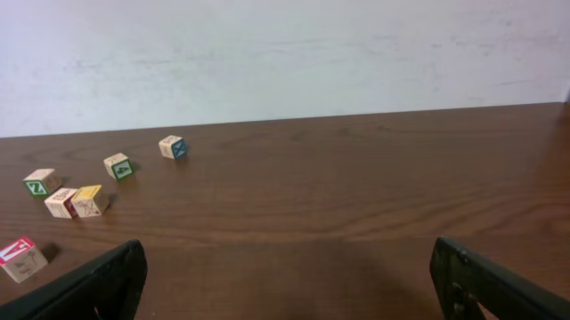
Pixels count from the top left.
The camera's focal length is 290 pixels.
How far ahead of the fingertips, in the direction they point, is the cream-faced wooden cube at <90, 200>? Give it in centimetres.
approximately 24.1 centimetres
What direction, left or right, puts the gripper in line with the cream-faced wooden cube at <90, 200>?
left
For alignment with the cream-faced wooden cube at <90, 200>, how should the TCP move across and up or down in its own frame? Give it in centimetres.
25.0 centimetres left, 13.2 centimetres down
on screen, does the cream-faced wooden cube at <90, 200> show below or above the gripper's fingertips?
above
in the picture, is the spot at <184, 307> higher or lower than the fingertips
lower
